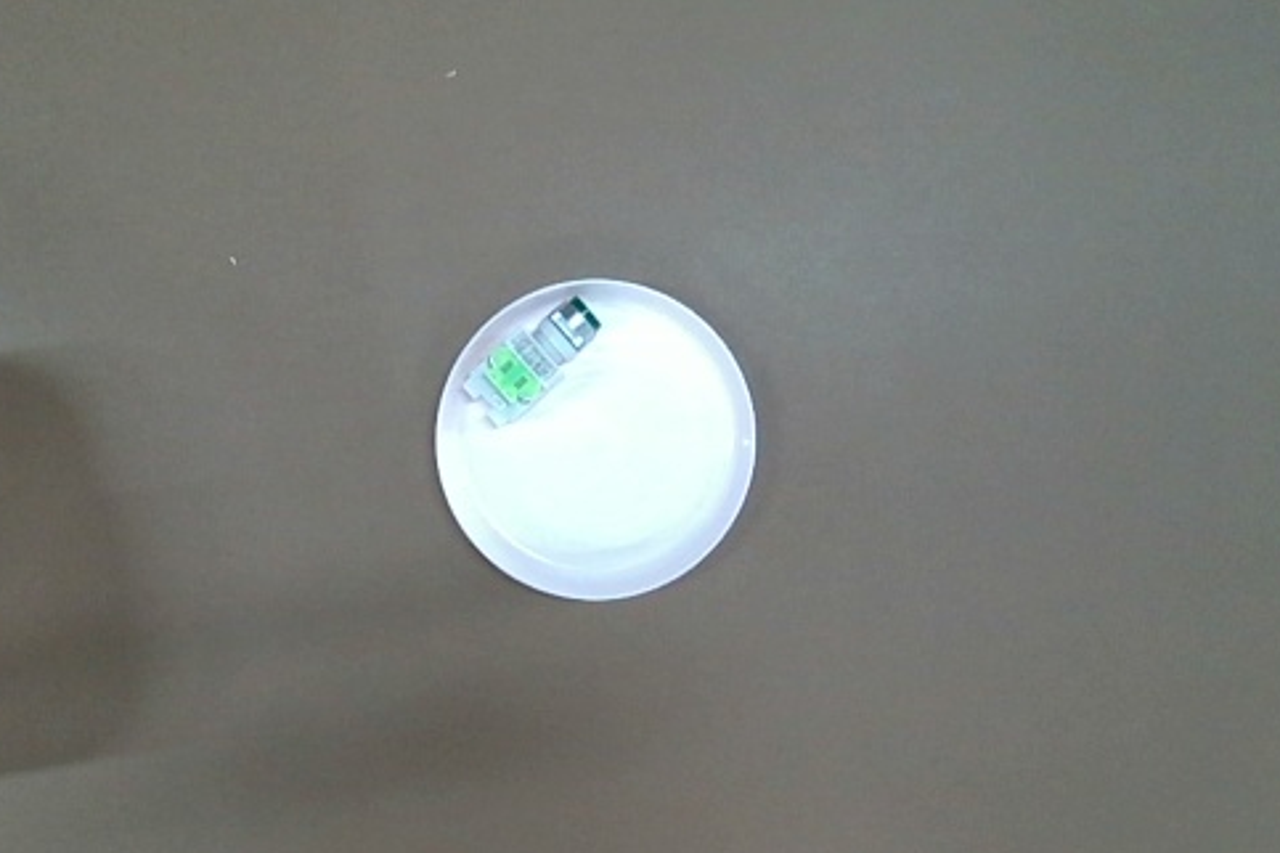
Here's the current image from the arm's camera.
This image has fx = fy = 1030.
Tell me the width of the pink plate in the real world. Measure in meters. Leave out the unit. 0.186
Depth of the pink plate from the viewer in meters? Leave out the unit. 0.607
